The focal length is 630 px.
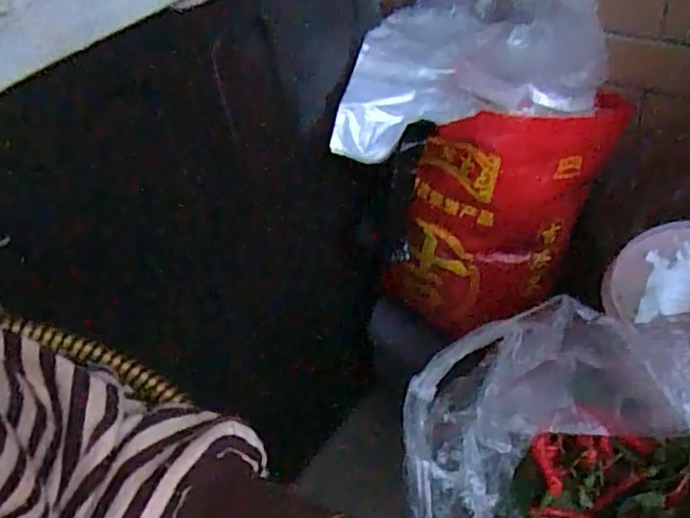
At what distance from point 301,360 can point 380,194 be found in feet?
0.938

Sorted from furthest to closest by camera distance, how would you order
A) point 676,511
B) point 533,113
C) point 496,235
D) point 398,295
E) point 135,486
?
point 398,295
point 496,235
point 533,113
point 676,511
point 135,486

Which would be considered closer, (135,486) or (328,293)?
(135,486)

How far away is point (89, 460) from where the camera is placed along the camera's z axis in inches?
11.97

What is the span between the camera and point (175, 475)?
12.02 inches

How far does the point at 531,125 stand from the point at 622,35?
0.175 m

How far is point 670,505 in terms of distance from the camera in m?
0.358

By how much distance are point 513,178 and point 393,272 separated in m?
0.212

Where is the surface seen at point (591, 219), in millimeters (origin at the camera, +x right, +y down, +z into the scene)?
(304, -47, 766)

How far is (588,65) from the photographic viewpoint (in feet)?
2.453

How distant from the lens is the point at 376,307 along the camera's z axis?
2.933ft

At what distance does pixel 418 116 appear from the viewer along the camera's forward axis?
793mm

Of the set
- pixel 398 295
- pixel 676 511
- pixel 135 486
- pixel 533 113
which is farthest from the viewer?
pixel 398 295

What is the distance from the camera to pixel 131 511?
0.970ft

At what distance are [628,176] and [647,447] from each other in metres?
0.439

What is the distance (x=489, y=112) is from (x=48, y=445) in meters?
0.581

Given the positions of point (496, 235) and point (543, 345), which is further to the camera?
point (496, 235)

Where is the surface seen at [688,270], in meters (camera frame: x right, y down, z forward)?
(0.246, 0.009, 0.440)

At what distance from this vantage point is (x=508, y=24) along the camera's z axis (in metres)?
0.796

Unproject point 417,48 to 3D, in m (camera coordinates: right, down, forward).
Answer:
(0.091, -0.258, 0.791)

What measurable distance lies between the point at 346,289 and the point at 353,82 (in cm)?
28.0

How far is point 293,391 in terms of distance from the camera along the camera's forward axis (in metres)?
0.939
